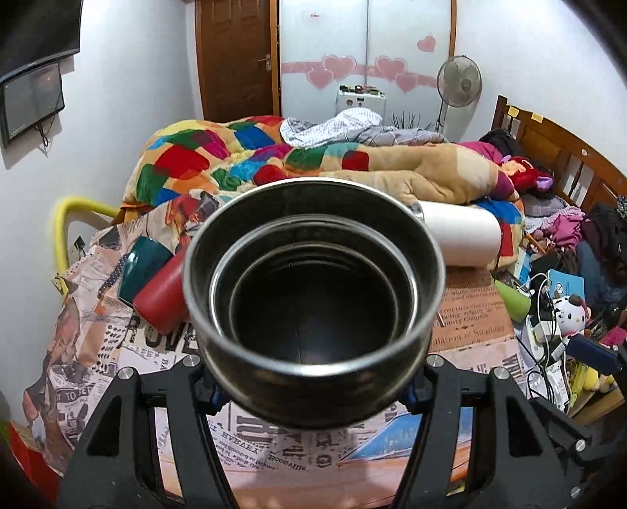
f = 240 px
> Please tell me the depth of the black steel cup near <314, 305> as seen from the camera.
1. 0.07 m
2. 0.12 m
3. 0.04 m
2.
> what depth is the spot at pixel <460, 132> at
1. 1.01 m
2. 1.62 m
2.
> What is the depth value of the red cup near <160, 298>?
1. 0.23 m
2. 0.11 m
1.
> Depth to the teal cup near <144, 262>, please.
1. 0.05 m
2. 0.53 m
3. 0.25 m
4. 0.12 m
3.
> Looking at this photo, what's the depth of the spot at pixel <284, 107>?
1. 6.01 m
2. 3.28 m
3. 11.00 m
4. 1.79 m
4.
